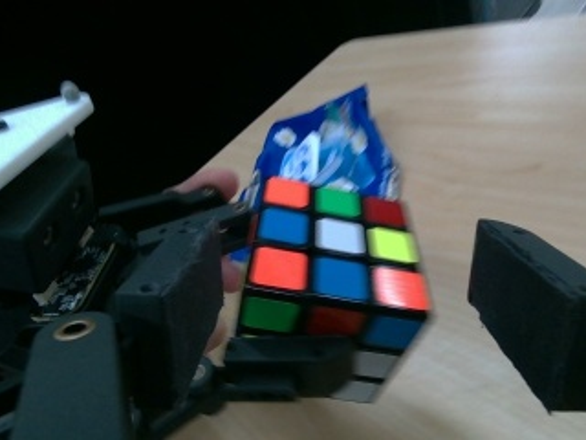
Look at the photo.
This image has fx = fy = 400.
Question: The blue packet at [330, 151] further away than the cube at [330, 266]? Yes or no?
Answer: Yes.

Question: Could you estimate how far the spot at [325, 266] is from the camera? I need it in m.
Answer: 0.124 metres.

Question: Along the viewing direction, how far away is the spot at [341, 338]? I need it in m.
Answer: 0.121 metres.

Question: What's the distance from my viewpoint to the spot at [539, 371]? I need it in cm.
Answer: 7.5 centimetres.

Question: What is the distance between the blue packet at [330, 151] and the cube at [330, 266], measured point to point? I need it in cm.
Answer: 23.5 centimetres.

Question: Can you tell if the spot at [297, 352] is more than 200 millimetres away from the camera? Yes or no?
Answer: No.

